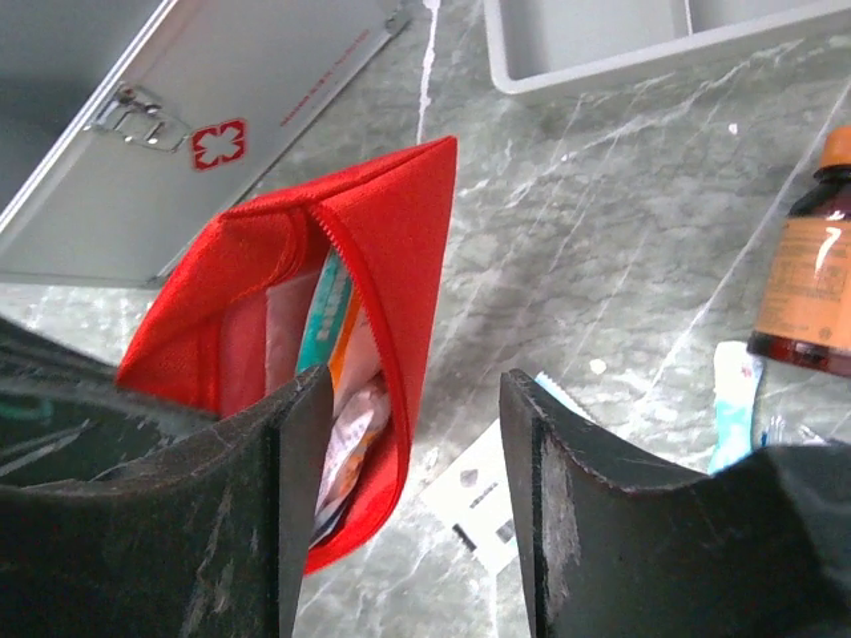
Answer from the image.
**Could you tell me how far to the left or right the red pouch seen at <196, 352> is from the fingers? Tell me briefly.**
7.2cm to the left, more or less.

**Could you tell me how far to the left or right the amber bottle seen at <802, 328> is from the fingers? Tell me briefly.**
14.7cm to the right, more or less.

